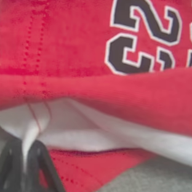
Out of pixel (131, 148) and pixel (100, 88), which is closer in?
(A) pixel (100, 88) (B) pixel (131, 148)
(A)
Is it the case that the red shorts located at (191, 76) is closer to the camera than pixel (93, 101)?
(A) No (B) Yes
(A)
Is pixel (87, 157) more than 5 centimetres from where the picture was taken?
(A) No (B) Yes
(B)
How far is pixel (131, 148) from pixel (93, 101)?
(A) 2 centimetres (B) 3 centimetres
(B)
Length of the straight line joining pixel (87, 157) and the red shorts located at (191, 76)?
(A) 3 centimetres (B) 8 centimetres (C) 5 centimetres
(C)
